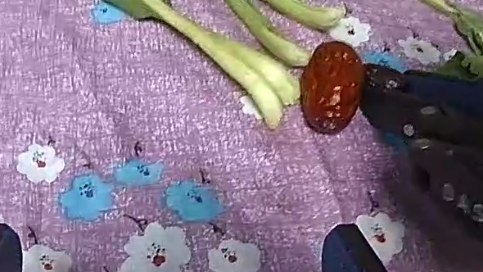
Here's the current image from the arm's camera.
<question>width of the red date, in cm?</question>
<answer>2.7</answer>
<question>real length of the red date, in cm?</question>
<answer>4.1</answer>
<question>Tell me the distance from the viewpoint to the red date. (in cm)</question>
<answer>21.0</answer>
